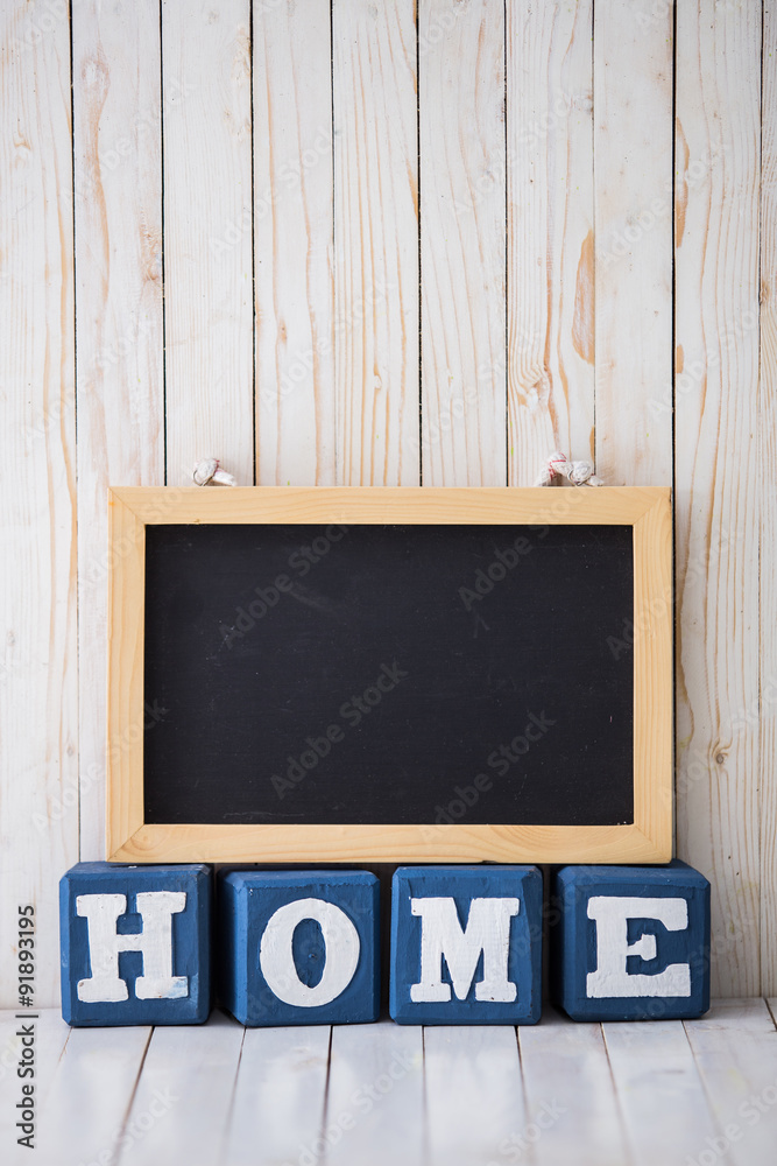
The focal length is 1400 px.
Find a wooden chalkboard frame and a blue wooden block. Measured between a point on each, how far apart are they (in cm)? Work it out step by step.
Wooden chalkboard frame: at (401, 836), depth ~ 65.5 cm
Blue wooden block: at (299, 946), depth ~ 64.3 cm
Difference in the image plane ~ 6.7 cm
Depth difference = 65.5 - 64.3 = 1.2 cm
Straight-line distance = sqrt(difference in the image plane**2 + depth difference**2) = sqrt(6.7**2 + 1.2**2) = 6.8 cm
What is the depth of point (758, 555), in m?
0.688
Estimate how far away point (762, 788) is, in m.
0.689
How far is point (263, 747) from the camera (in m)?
0.656
